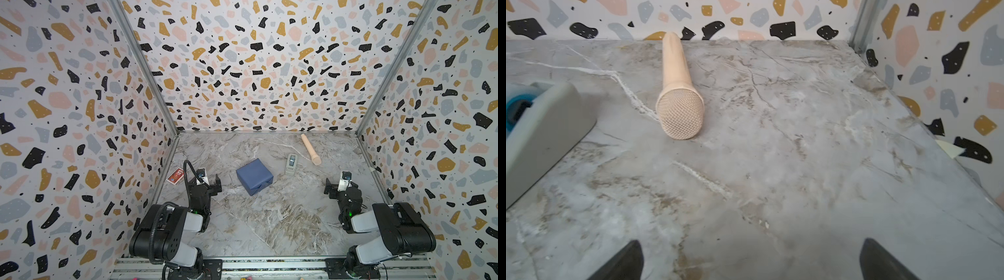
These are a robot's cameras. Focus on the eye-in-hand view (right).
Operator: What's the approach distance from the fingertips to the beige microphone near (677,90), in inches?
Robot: Approximately 6.0 in
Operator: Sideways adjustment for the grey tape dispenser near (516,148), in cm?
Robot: 18.9 cm left
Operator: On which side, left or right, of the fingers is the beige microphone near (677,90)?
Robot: Left
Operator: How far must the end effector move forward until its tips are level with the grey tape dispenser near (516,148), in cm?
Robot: Approximately 9.2 cm
